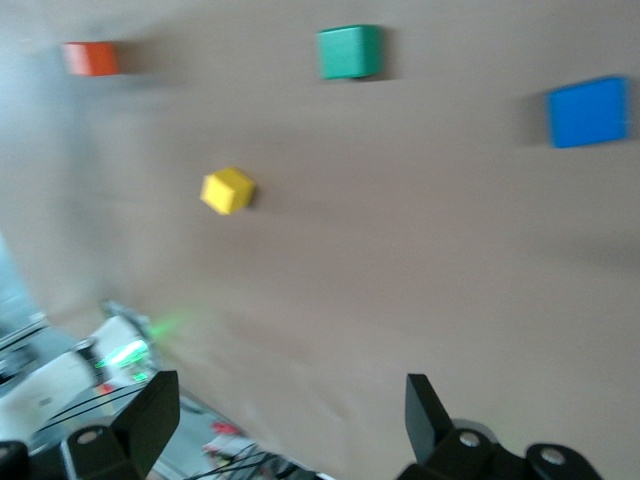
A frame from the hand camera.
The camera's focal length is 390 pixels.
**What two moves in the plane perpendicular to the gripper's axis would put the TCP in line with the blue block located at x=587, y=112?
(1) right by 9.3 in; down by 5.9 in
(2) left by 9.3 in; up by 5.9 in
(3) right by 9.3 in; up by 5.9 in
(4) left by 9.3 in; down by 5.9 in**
3

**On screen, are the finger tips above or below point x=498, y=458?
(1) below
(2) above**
2

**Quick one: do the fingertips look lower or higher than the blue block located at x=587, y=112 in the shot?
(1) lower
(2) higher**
1

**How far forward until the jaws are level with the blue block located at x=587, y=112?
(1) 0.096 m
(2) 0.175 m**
2

